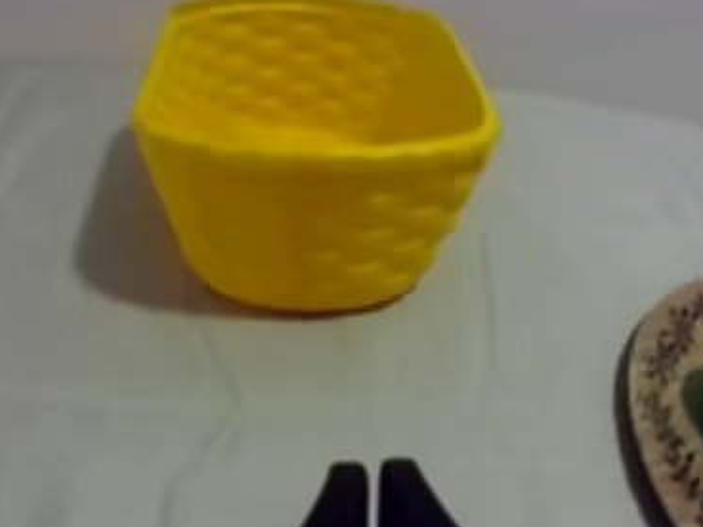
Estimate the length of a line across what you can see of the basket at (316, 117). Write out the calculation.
Real size ≈ 17.6 cm
Edge pixels: (142, 152), (488, 152)
Apparent size = 488 - 142 = 346 px
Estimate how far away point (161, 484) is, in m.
0.330
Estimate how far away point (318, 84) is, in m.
0.531
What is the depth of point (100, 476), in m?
0.329
